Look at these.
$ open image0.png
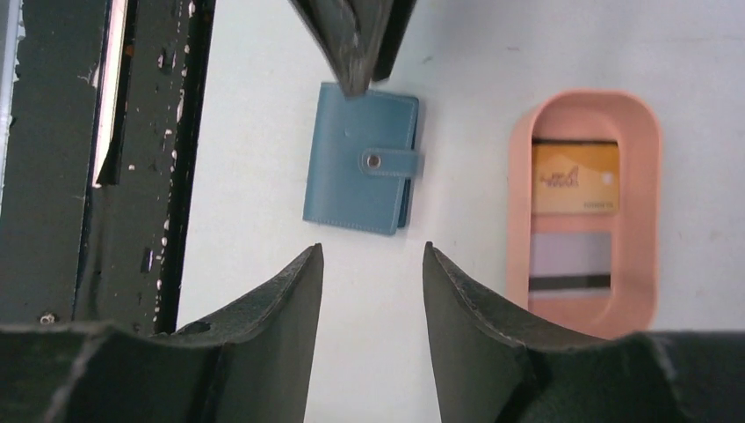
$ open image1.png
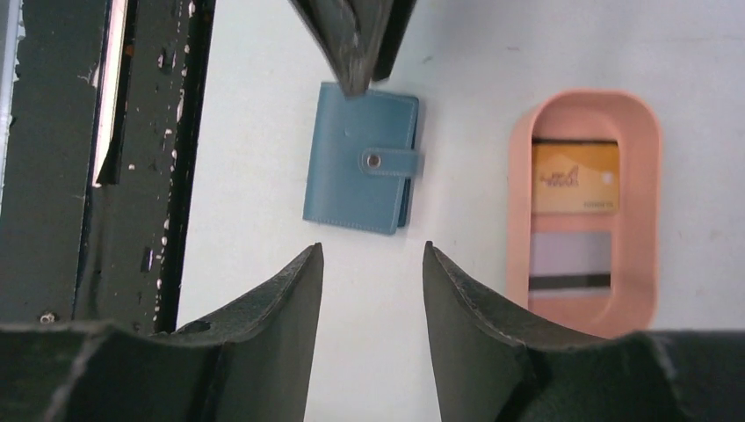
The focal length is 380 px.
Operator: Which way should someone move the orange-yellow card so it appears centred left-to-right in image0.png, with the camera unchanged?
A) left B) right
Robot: A
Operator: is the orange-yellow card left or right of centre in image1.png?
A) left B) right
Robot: B
